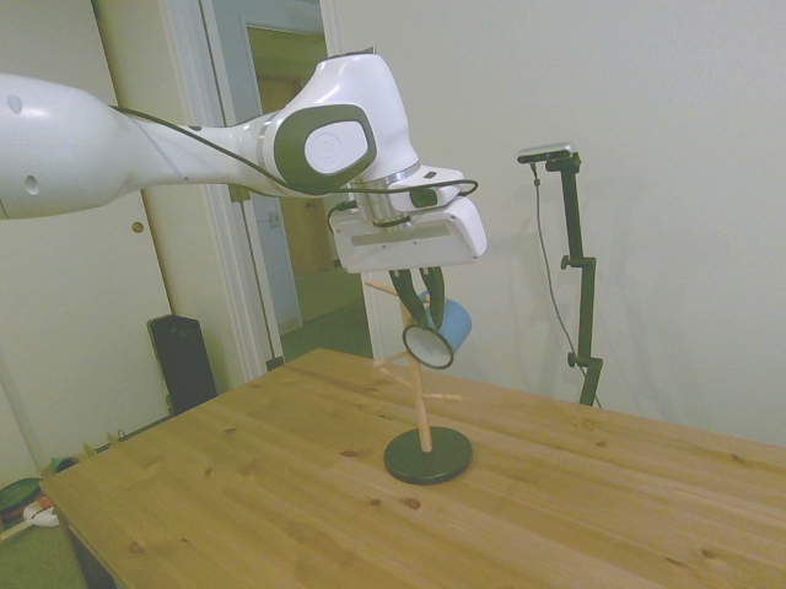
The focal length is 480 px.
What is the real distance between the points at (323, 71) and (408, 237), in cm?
20.6
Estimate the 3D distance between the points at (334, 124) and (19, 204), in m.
0.270
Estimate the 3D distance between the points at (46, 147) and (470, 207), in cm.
40.0
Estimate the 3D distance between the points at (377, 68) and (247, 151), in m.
0.168
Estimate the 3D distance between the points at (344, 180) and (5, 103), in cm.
27.7
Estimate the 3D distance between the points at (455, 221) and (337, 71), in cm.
20.1
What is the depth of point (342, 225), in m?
0.626
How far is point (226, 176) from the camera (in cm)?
55.3
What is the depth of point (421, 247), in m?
0.590
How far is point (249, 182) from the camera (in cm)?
56.4
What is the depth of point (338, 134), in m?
0.479
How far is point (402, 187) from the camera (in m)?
0.539
